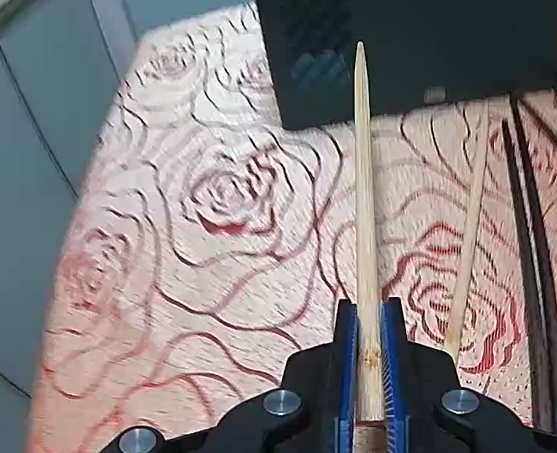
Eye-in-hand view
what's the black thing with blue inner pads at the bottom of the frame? the gripper's fingers
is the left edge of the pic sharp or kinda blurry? kinda blurry
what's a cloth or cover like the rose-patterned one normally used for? covering and protecting a table
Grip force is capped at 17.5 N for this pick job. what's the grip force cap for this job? 17.5 N
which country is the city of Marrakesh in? Morocco
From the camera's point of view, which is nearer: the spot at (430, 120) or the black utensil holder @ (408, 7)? the black utensil holder @ (408, 7)
